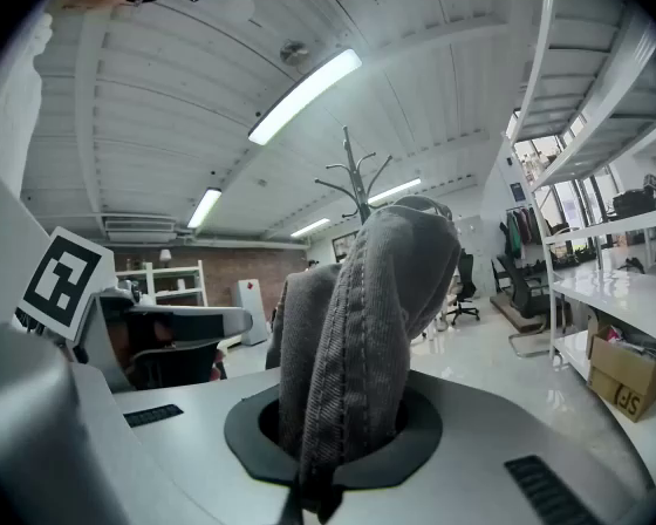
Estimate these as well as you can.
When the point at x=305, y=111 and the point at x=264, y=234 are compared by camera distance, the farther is the point at x=264, y=234.
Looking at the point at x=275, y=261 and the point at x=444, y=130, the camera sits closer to the point at x=444, y=130.
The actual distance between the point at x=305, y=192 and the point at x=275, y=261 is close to 8.2 feet.
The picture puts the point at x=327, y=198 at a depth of 12.4 feet.
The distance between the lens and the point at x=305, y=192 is 11.3 feet.
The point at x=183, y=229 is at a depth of 10.4 feet.
